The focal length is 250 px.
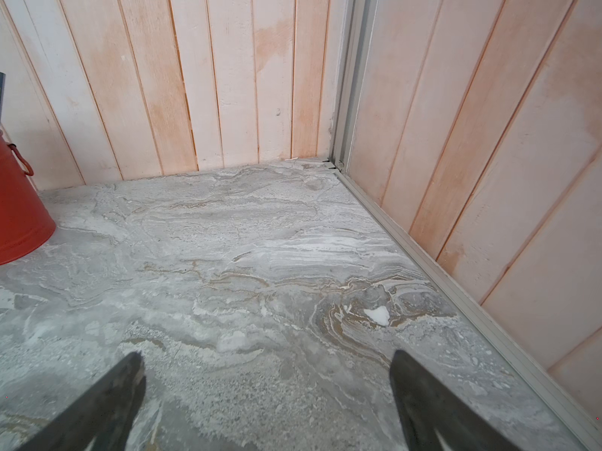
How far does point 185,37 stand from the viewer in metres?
0.357

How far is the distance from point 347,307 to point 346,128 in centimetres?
34.7

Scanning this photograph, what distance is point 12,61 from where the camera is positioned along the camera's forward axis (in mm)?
294

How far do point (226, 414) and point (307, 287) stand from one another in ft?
0.398

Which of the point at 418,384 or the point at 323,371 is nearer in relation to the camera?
the point at 418,384

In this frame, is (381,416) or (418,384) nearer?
(418,384)

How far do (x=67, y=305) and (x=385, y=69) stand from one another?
48.5cm

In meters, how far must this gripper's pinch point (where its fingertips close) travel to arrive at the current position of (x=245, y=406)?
0.108

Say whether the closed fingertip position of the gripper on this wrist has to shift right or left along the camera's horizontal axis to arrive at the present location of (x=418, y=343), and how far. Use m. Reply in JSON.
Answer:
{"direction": "right", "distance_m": 0.108}

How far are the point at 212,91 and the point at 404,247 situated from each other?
36.9cm

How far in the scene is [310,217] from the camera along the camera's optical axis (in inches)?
13.49

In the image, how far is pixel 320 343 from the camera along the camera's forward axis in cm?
21.3

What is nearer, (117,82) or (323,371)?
(323,371)

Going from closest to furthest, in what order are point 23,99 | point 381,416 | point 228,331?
point 381,416 → point 228,331 → point 23,99

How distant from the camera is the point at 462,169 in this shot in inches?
12.26

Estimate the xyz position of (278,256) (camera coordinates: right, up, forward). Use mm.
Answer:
(-27, -33, 284)

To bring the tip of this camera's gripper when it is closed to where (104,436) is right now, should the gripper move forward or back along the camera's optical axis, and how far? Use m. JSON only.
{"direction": "back", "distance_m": 0.029}

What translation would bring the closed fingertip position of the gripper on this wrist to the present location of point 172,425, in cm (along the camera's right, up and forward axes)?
(-7.1, -7.6, 6.5)

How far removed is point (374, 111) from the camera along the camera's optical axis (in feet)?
1.414

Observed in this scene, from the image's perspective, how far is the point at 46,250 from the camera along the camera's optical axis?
26.0 centimetres

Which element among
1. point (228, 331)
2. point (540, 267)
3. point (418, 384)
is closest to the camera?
point (418, 384)

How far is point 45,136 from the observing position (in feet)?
1.143

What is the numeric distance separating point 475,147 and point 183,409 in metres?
0.353

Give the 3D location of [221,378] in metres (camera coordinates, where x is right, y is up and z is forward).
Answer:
(-0.061, -0.107, 0.184)

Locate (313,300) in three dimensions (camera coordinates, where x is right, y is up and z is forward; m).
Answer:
(0.009, -0.066, 0.245)

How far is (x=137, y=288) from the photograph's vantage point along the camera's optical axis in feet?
0.771

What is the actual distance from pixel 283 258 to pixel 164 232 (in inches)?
6.08
